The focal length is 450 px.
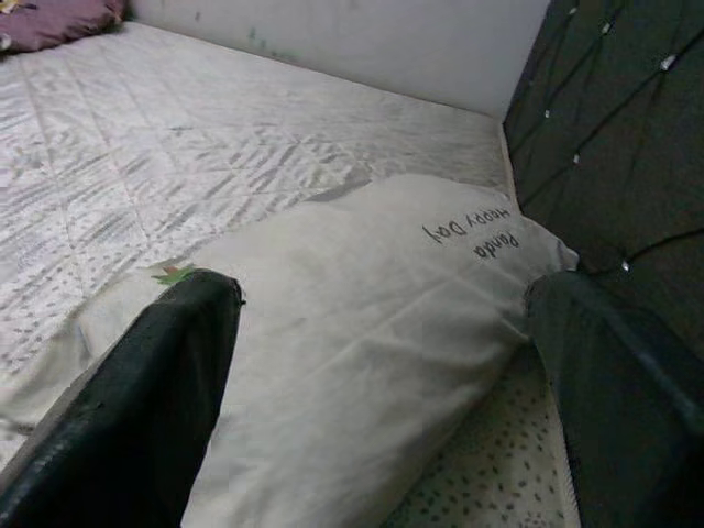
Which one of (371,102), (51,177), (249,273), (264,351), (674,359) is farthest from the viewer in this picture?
(371,102)

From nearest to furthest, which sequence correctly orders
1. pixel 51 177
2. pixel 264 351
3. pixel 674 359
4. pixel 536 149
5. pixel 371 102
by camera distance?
pixel 674 359 < pixel 264 351 < pixel 51 177 < pixel 536 149 < pixel 371 102

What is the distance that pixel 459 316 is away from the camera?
422 millimetres

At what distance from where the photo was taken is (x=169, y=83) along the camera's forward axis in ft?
3.653

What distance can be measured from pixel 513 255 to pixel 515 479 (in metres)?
0.235

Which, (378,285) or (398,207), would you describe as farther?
(398,207)

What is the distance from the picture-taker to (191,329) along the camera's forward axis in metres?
0.076

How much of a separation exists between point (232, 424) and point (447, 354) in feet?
0.619

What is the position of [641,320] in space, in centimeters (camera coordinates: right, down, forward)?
(4.7, 1.0, 7.3)

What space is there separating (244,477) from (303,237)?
0.230m

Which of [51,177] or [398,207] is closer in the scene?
[398,207]

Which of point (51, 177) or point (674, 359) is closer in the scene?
point (674, 359)

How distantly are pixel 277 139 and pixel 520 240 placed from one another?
0.620 m

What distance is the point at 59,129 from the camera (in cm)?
84.6

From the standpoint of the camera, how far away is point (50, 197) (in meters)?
0.680

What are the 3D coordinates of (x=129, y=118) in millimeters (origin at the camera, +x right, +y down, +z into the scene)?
(-462, -293, 927)

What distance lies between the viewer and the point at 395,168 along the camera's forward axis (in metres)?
0.973

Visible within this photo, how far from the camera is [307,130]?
104.3 cm

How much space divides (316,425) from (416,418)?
8.2cm

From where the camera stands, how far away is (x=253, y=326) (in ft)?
1.194

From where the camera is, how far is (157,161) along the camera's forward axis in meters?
0.816

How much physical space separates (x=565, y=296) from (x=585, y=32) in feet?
3.075

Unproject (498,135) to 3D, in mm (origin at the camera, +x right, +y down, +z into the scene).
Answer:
(399, -340, 1230)
